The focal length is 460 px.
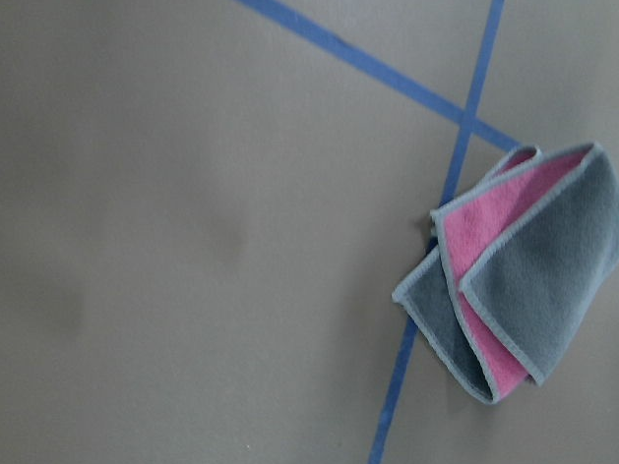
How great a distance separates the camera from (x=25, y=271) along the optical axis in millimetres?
185

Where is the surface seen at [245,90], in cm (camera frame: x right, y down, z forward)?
(-3.1, -6.8, 22.0)

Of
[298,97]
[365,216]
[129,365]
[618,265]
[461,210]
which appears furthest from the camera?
[618,265]

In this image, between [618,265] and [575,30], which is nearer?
[575,30]

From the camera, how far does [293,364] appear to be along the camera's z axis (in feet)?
0.803

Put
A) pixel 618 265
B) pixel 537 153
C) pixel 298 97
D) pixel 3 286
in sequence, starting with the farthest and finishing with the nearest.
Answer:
1. pixel 618 265
2. pixel 537 153
3. pixel 298 97
4. pixel 3 286

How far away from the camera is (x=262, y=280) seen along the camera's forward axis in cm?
23.2

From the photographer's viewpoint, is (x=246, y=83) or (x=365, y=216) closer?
(x=246, y=83)

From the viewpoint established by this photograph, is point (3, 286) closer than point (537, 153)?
Yes

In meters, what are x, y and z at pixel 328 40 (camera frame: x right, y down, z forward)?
(0.010, -0.099, 0.237)

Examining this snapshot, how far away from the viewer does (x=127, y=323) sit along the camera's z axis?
20.5 centimetres

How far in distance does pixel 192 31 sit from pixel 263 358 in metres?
0.161

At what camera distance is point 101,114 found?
0.633ft

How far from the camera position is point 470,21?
0.916 ft

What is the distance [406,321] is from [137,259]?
0.160 meters

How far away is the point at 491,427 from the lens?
316mm

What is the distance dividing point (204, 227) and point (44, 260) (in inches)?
2.64

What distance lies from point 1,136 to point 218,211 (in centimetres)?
9.1

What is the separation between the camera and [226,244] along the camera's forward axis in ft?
0.729

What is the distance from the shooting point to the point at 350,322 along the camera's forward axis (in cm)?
25.9

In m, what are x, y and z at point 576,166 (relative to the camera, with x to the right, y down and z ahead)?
(0.187, -0.046, 0.320)

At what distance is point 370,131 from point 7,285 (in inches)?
7.35
